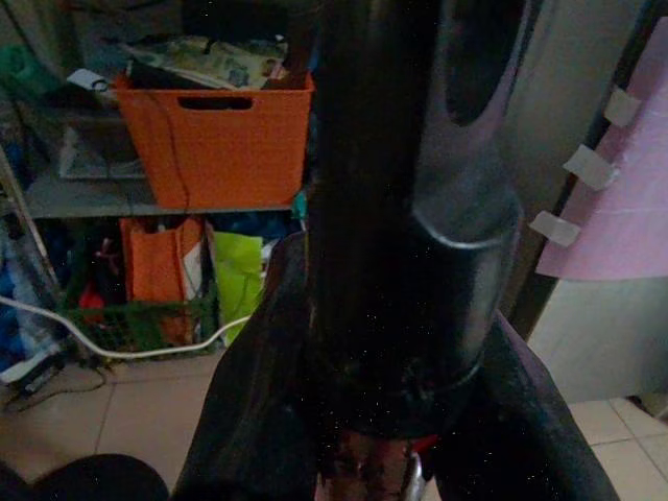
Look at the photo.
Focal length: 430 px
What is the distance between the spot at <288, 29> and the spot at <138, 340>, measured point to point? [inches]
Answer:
Around 27.8 in, point to point.
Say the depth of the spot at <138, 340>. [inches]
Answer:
35.5 in.
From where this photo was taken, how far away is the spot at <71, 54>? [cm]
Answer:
82.7 cm.
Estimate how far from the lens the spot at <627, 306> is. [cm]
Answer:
73.5 cm from the camera.
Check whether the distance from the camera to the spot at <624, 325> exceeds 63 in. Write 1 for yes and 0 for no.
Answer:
0
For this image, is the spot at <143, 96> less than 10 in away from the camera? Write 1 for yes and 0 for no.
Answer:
0
